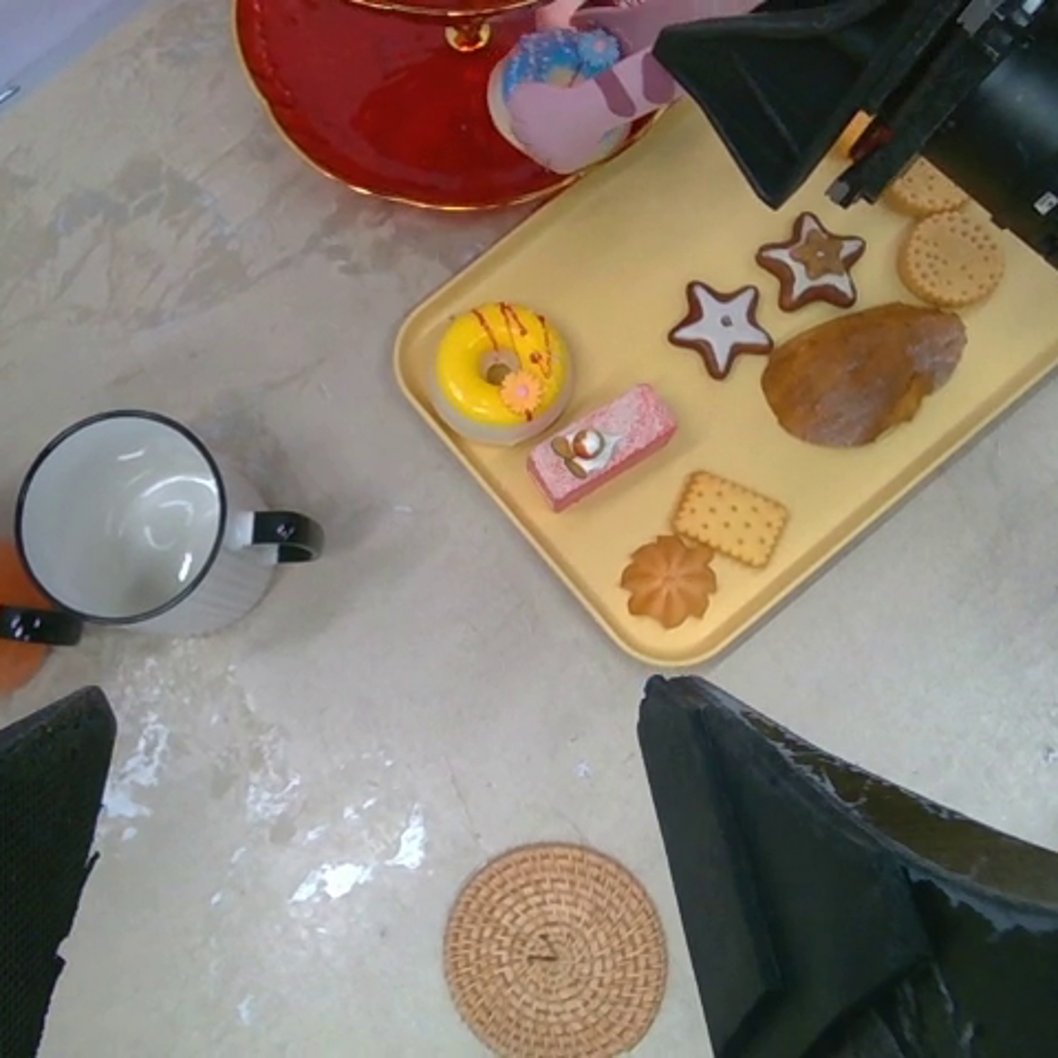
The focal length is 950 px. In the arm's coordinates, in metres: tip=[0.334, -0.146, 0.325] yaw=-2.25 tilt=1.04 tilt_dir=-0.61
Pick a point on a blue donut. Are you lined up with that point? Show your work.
Blue donut: at (580, 54)
Spot straight below the gripper: (492, 726)
Error right in the picture ≈ 0.043 m
Error up in the picture ≈ 0.278 m
Picture right, in the arm's axes = (cos(yaw), sin(yaw)) = (cos(-2.25), sin(-2.25)) = (-0.628, -0.778)
Picture up, in the arm's axes = (-sin(yaw), cos(yaw)) = (0.778, -0.628)
Move = error right · picture right + error up · picture up = 0.043 · (-0.628, -0.778) + 0.278 · (0.778, -0.628) = (0.189, -0.208) m
Target = tip + move = (0.334, -0.146) + (0.189, -0.208) = (0.523, -0.354) m
Length of the move = √(0.189² + (-0.208)²) = 0.281 m
Lined up (within 0.02 m)? 0.281 ≥ 0.02, so no
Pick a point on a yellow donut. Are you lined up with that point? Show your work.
Yellow donut: at (501, 364)
Spot straight below the gripper: (492, 726)
Error right in the picture ≈ 0.006 m
Error up in the picture ≈ 0.166 m
Picture right, in the arm's axes = (cos(yaw), sin(yaw)) = (cos(-2.25), sin(-2.25)) = (-0.628, -0.778)
Picture up, in the arm's axes = (-sin(yaw), cos(yaw)) = (0.778, -0.628)
Move = error right · picture right + error up · picture up = 0.006 · (-0.628, -0.778) + 0.166 · (0.778, -0.628) = (0.125, -0.109) m
Target = tip + move = (0.334, -0.146) + (0.125, -0.109) = (0.459, -0.255) m
Length of the move = √(0.125² + (-0.109)²) = 0.166 m
Lined up (within 0.02 m)? 0.166 ≥ 0.02, so no
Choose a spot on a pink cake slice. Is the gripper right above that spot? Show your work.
Pink cake slice: at (631, 424)
Spot straight below the gripper: (492, 726)
Error right in the picture ≈ 0.065 m
Error up in the picture ≈ 0.135 m
Picture right, in the arm's axes = (cos(yaw), sin(yaw)) = (cos(-2.25), sin(-2.25)) = (-0.628, -0.778)
Picture up, in the arm's axes = (-sin(yaw), cos(yaw)) = (0.778, -0.628)
Move = error right · picture right + error up · picture up = 0.065 · (-0.628, -0.778) + 0.135 · (0.778, -0.628) = (0.064, -0.135) m
Target = tip + move = (0.334, -0.146) + (0.064, -0.135) = (0.398, -0.281) m
Length of the move = √(0.064² + (-0.135)²) = 0.149 m
Lined up (within 0.02 m)? 0.149 ≥ 0.02, so no
